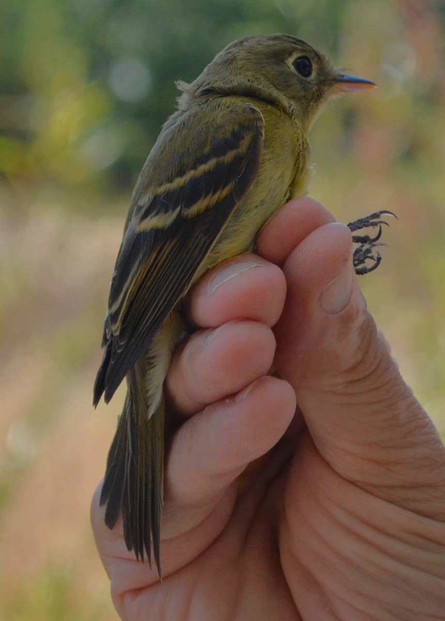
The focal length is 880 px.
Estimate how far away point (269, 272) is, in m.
0.16
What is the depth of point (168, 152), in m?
0.18
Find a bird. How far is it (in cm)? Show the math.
Location: (193, 235)
Edge pixels: (108, 526), (275, 34)
Size in the image = sqrt((275 - 108)^2 + (526 - 34)^2) = 520 px
Real size: about 10.2 cm
Distance from the camera = focal length * real size / size in the image = 880 * 10.2 / 520 = 17.3 cm
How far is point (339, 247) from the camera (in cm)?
15.6
